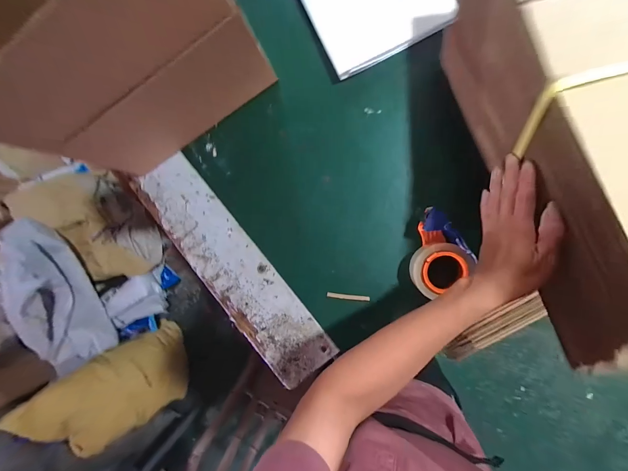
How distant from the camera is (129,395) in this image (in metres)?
1.293

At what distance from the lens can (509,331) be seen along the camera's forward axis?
80.5 cm

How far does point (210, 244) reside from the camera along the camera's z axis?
1.976ft

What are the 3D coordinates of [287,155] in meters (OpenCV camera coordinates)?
(-0.053, -0.161, 0.559)

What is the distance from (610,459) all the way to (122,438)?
2.247 meters

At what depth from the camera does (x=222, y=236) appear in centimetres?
59.7

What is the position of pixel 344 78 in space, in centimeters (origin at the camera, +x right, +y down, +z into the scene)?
(5.8, -29.9, 52.7)

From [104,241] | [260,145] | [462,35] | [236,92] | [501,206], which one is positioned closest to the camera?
[501,206]

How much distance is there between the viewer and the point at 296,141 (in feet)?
1.822

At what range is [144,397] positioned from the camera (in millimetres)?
1341

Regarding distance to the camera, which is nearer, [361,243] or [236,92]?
[361,243]

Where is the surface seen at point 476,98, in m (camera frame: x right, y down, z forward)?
(0.248, -0.208, 0.423)

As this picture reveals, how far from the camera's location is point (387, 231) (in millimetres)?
545

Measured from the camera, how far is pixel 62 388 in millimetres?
1126

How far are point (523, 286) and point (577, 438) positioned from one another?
1627 millimetres

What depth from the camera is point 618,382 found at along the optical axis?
1.228 m

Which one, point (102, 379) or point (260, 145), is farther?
point (102, 379)

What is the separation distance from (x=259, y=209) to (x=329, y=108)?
0.246 meters

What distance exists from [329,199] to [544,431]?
5.391 ft

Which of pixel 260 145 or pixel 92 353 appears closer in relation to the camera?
pixel 260 145

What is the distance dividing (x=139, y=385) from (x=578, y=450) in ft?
6.799

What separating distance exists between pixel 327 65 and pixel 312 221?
30.3 centimetres

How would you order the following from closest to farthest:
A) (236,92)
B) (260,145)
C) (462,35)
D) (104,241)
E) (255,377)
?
(462,35)
(260,145)
(236,92)
(104,241)
(255,377)
